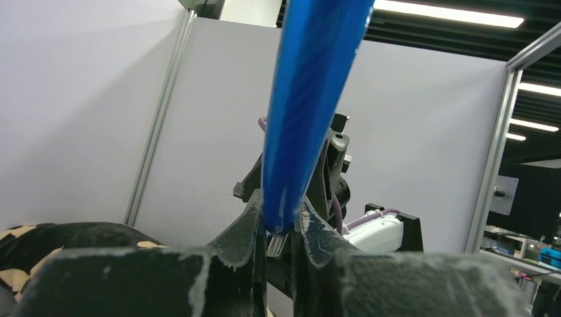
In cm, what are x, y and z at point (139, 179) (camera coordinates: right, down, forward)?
(-49.2, 6.9, 96.6)

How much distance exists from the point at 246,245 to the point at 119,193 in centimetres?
98.0

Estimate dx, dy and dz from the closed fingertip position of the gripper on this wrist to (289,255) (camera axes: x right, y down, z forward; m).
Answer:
(0.007, 0.086, 0.163)

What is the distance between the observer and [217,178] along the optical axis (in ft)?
3.039

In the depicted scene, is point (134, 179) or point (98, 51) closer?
point (98, 51)

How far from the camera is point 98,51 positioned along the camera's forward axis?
722 millimetres

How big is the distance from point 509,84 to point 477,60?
106mm

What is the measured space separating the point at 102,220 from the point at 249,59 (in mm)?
686

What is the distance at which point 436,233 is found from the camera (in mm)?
793

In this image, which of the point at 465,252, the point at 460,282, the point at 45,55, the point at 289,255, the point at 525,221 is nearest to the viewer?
the point at 460,282

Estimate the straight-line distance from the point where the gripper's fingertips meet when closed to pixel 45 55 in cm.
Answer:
73.3

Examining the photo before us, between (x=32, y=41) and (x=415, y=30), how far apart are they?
1.505 meters

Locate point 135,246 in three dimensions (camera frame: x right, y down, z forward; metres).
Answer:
(-0.351, 0.203, 0.666)

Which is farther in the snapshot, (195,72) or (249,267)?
(195,72)

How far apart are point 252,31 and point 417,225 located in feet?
2.585

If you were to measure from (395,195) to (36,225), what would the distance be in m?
0.914

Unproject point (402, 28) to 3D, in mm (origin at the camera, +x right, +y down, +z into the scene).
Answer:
(597, -668, 1440)

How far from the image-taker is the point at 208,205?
925mm

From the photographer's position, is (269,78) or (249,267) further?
(269,78)

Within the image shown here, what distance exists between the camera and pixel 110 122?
2.654ft

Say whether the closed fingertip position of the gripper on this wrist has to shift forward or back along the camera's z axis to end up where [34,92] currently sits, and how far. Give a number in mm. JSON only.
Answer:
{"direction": "forward", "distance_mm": 458}

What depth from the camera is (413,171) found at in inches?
32.19

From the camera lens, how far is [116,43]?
2.512 ft

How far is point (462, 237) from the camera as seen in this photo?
30.74 inches

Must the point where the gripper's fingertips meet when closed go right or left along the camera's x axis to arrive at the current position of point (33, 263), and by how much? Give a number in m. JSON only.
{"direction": "left", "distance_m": 0.533}

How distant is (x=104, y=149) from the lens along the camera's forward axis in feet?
2.676

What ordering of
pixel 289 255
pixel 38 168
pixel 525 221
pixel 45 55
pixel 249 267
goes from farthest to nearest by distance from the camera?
pixel 525 221, pixel 38 168, pixel 45 55, pixel 289 255, pixel 249 267
